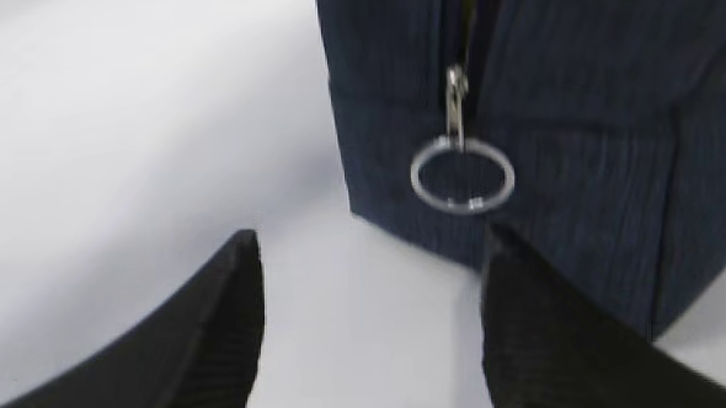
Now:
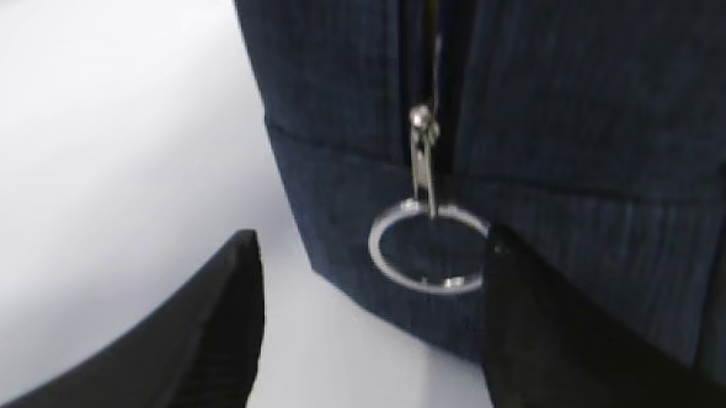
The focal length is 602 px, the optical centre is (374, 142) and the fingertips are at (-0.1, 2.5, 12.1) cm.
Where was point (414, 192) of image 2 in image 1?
[447, 132]
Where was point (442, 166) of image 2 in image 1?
[469, 111]
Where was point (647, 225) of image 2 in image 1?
[619, 152]
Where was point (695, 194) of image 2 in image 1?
[653, 126]
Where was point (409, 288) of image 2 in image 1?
[439, 209]
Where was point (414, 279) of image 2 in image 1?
[443, 201]
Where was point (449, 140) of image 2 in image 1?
[475, 92]
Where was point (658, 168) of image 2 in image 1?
[625, 107]
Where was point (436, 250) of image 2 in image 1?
[460, 177]
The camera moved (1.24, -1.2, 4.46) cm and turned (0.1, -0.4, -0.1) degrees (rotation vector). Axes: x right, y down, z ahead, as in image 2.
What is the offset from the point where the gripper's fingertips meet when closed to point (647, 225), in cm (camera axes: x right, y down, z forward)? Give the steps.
Same point in image 1: (619, 152)
Lens distortion: small
Without the rotation = (619, 152) rotated by (-0.1, 0.4, 0.1) degrees = (624, 154)
Disparity in y = 154 - 225 = -71 px
Pixels from centre = 154 - 142 = 12 px
Depth = (focal length · move down - pixels from centre · move ahead) / disparity = (602 · (-1.2) - 12 · 4.46) / (-71) = (-722.4 - 53.52) / (-71) = -775.92 / (-71) = 10.9 cm
Right of the camera = (x - centre x) · depth / focal length = (647 - 374) · 10.9 / 602 = 4.9 cm
Down from the camera = (y - centre y) · depth / focal length = (225 - 142) · 10.9 / 602 = 1.5 cm
Offset = (right, down, depth) - fingertips = (4.9, 1.5, 10.9) - (-0.1, 2.5, 12.1) = (5.0, -1.0, -1.2) cm
Between the fingers? maybe
